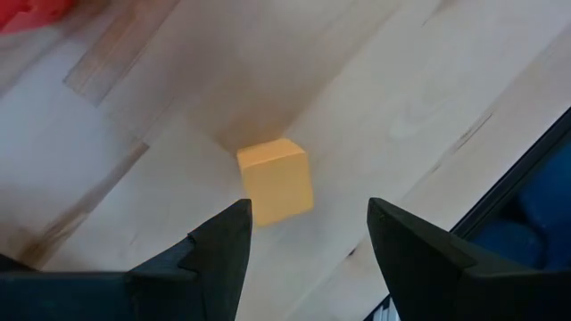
Would you say pixel (475, 182) lies more than 10 cm from where the camera is?
[A] No [B] Yes
[B]

Let me know the depth of pixel (186, 68).
[A] 13 cm [B] 9 cm
[A]

Of the two, pixel (242, 192) and pixel (543, 209), which is closest to the camera?
[A] pixel (242, 192) [B] pixel (543, 209)
[A]

How far does the camera sit from pixel (295, 167)?
[A] 9 cm [B] 12 cm
[B]

how far behind pixel (228, 249), depth-wise, is pixel (25, 114)?
[A] 5 cm [B] 9 cm
[A]

